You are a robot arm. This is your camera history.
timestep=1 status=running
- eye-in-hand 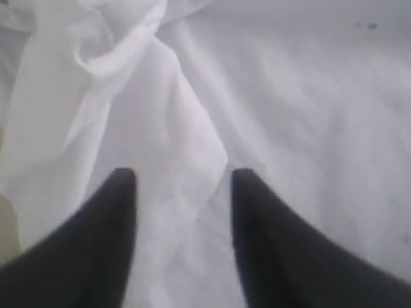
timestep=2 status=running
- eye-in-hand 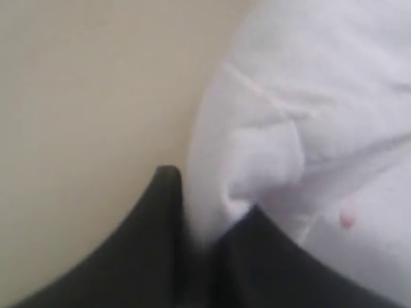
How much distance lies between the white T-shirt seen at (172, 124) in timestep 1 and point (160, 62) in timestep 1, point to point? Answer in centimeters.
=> 3.4 centimeters
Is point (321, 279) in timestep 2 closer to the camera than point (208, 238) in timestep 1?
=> yep
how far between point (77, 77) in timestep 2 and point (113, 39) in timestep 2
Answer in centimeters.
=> 3.1 centimeters
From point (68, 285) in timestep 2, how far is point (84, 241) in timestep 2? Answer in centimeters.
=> 17.7 centimeters
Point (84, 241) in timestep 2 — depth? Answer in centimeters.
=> 24.3 centimeters
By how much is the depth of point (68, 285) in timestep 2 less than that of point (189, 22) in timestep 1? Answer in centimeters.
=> 17.8 centimeters
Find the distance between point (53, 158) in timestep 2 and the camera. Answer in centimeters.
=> 26.0 centimeters
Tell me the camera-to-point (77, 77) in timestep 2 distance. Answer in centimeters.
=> 27.1 centimeters
